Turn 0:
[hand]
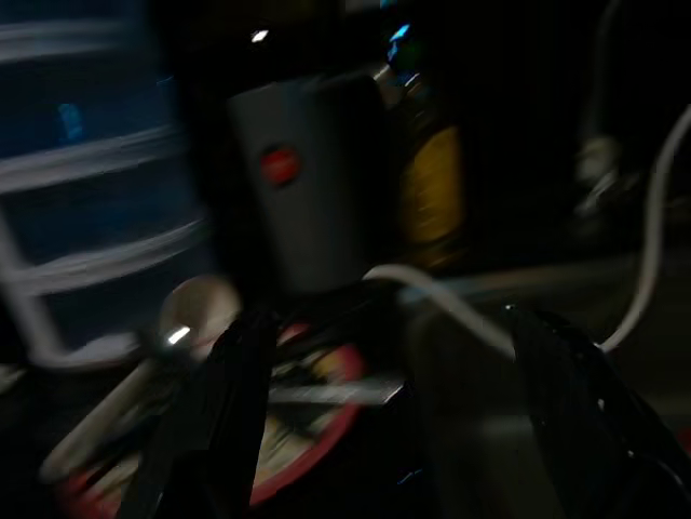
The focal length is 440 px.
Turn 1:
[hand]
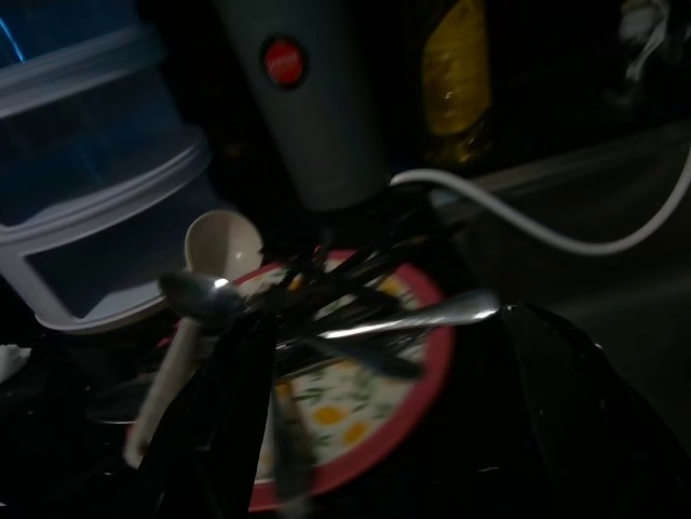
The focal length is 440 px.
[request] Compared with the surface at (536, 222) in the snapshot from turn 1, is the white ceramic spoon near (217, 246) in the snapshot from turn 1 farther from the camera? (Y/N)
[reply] N
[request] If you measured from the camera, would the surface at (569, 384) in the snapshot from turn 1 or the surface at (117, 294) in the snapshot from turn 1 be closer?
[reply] Comparing the surface at (569, 384) in the snapshot from turn 1 and the surface at (117, 294) in the snapshot from turn 1, the smaller distance from the camera belongs to the surface at (569, 384) in the snapshot from turn 1.
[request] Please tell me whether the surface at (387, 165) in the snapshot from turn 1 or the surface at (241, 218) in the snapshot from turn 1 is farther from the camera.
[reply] Seen from the camera, of the surface at (387, 165) in the snapshot from turn 1 and the surface at (241, 218) in the snapshot from turn 1 the further one is the surface at (387, 165) in the snapshot from turn 1.
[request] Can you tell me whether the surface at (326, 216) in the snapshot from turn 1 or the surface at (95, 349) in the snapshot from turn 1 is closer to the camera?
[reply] Out of the surface at (326, 216) in the snapshot from turn 1 and the surface at (95, 349) in the snapshot from turn 1, closest to the camera is the surface at (95, 349) in the snapshot from turn 1.
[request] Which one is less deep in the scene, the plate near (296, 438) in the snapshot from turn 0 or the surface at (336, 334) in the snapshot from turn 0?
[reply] Between the plate near (296, 438) in the snapshot from turn 0 and the surface at (336, 334) in the snapshot from turn 0, the one closer to the camera is the plate near (296, 438) in the snapshot from turn 0.
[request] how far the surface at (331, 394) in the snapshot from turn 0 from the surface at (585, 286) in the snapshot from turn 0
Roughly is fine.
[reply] The Euclidean distance from the surface at (331, 394) in the snapshot from turn 0 to the surface at (585, 286) in the snapshot from turn 0 measures 14 inches.
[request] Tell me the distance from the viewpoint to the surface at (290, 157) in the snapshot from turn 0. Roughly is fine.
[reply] In camera coordinates, the surface at (290, 157) in the snapshot from turn 0 has a depth of 19 inches.
